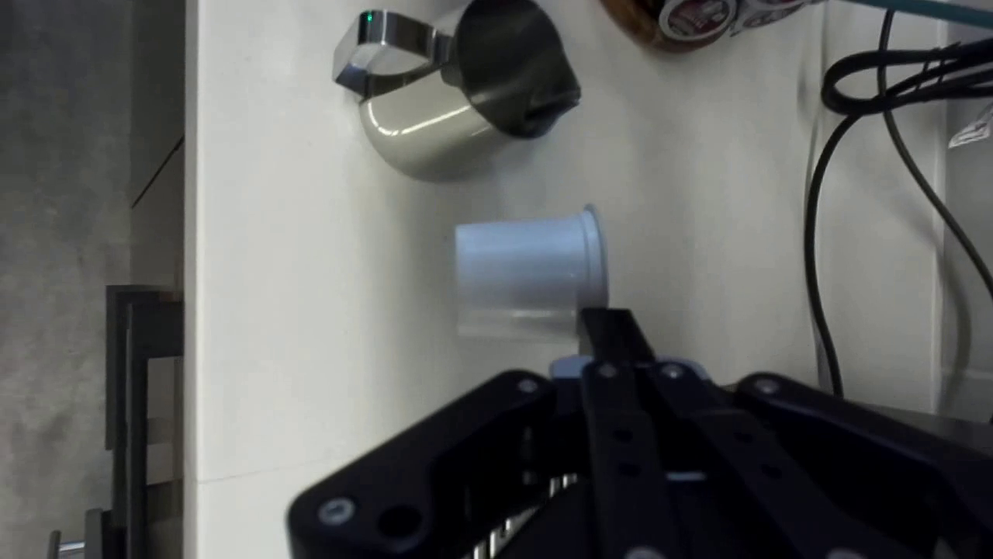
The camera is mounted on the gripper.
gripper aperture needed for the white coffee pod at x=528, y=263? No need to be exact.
0.05 m

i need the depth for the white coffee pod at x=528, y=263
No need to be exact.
0.17 m

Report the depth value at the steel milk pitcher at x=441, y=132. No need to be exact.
0.26 m

